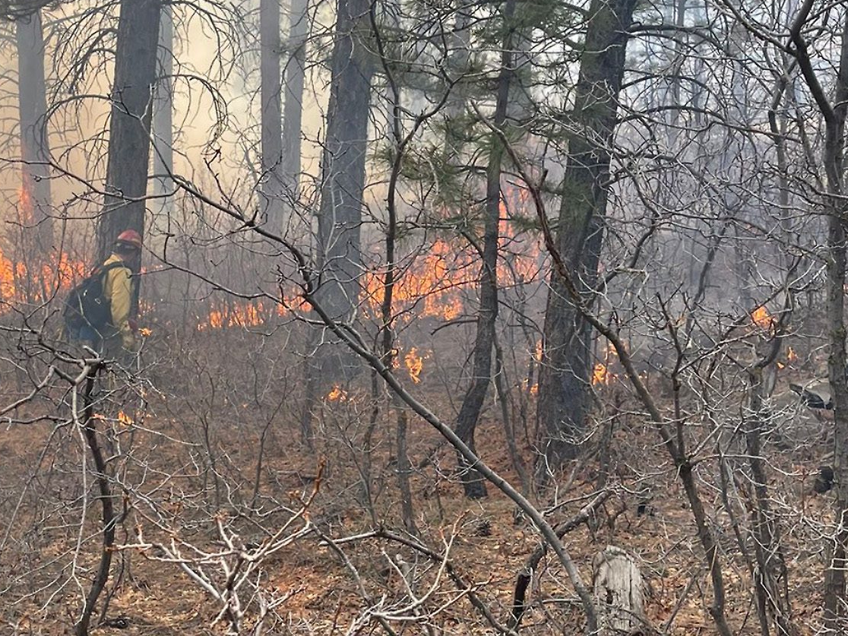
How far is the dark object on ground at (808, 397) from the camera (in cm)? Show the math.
Opposite edges: (789, 388), (834, 406)
Physical span ≈ 38.8 cm
Apparent span = √((834 - 789)² + (406 - 388)²) = 48 px
Focal length ≈ 970 px
Depth = focal length × physical span / apparent span = 970 × 38.8 / 48 = 784.1 cm
